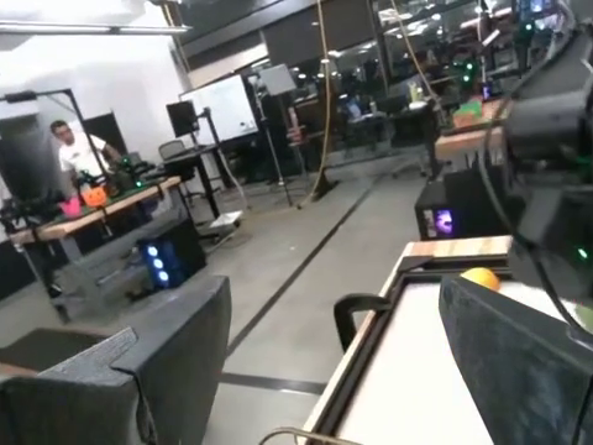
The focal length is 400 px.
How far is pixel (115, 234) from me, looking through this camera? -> 3.4m
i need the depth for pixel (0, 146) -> 3.4m
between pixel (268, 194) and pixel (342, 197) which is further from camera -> pixel (268, 194)
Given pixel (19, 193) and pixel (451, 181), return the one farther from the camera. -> pixel (19, 193)
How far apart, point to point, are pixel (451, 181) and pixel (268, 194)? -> 3.9m
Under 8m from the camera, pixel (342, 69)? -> yes
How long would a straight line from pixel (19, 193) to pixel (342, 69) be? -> 3.4m
